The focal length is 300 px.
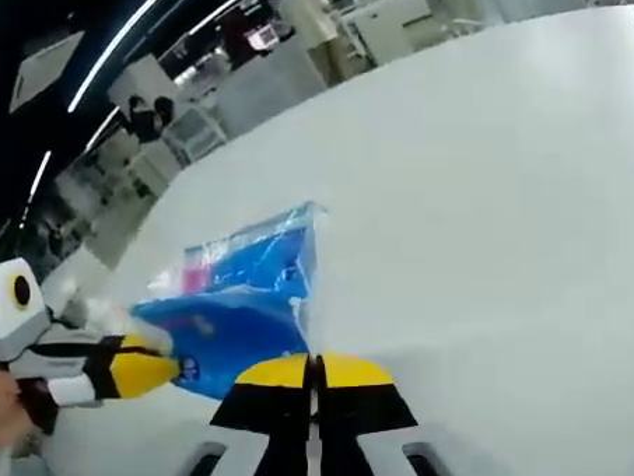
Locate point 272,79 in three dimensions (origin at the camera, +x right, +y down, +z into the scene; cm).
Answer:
(-16.7, -59.9, 99.6)

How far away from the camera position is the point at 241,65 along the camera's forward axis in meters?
2.180

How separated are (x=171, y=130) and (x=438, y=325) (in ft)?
10.210

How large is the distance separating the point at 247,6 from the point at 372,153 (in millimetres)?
3207

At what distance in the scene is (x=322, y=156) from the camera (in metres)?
0.535

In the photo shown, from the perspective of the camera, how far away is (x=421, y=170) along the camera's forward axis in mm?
363

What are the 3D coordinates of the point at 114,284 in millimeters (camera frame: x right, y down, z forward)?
(-595, 148, 719)

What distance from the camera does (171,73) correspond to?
2.941m

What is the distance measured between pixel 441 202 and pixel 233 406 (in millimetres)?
304

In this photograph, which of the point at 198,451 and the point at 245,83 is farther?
the point at 245,83

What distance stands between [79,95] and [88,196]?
1879 millimetres

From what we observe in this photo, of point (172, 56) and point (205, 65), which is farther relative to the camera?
point (205, 65)

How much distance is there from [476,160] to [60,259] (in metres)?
6.110

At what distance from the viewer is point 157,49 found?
13.513 feet

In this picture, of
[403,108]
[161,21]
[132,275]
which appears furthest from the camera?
[161,21]

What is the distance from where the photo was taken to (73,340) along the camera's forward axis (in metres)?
0.170

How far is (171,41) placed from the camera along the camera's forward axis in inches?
162.62

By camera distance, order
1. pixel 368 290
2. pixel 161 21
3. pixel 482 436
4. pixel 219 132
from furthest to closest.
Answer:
pixel 161 21 → pixel 219 132 → pixel 368 290 → pixel 482 436

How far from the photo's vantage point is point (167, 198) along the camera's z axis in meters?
0.979

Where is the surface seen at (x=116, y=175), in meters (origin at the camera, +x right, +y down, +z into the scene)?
(-3.577, -1.069, 4.340)

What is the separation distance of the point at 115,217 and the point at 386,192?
215.45 inches

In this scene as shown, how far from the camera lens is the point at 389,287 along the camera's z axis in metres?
0.279
